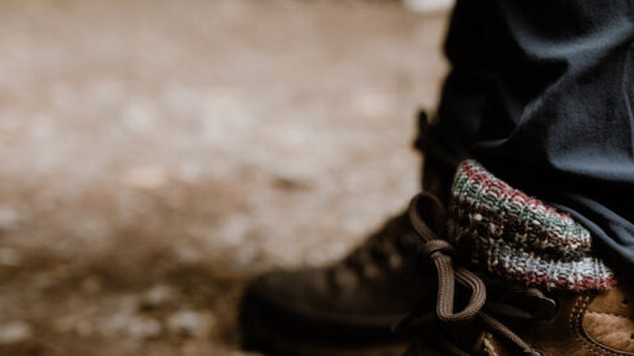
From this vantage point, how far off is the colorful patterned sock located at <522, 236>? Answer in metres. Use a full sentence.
Measured from the camera, the colorful patterned sock located at <522, 236> is 0.670 m away.
